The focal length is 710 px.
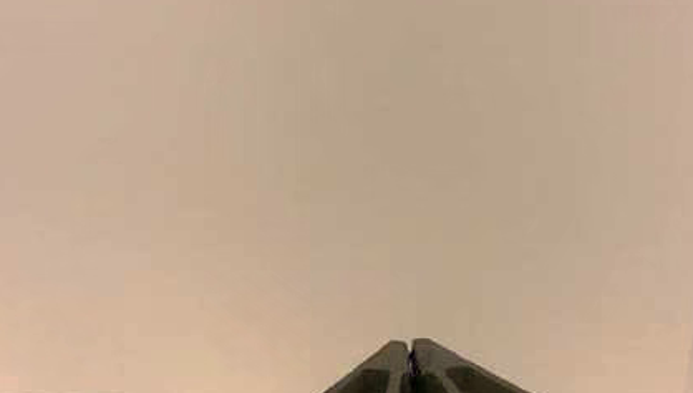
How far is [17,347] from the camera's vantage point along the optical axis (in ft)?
2.222

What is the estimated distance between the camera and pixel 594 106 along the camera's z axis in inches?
21.86

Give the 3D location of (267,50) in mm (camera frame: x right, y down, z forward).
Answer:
(-60, -112, 558)

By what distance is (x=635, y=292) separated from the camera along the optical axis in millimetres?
607

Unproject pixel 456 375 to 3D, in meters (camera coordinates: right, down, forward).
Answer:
(0.019, 0.030, 0.116)

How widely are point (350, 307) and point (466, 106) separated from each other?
20.6cm

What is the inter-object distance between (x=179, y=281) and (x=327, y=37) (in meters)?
0.255

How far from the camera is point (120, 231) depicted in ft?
2.046

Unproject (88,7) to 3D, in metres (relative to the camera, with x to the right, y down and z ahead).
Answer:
(-0.198, -0.145, 0.560)

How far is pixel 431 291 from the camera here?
0.619 m

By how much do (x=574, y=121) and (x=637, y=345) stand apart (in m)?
0.221

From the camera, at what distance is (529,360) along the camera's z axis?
2.090ft

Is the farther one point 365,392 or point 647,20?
point 647,20

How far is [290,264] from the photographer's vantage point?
2.037 feet

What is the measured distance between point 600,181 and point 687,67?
0.353ft

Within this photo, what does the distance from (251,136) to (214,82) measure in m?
0.051

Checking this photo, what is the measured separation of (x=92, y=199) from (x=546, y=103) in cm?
38.9

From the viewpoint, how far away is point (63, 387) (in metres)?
0.689

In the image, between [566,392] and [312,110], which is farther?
[566,392]

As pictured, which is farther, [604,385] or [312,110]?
[604,385]

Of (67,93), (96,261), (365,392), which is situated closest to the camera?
(365,392)

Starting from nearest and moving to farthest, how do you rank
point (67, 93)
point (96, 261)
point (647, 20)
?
1. point (647, 20)
2. point (67, 93)
3. point (96, 261)

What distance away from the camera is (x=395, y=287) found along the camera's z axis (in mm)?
620
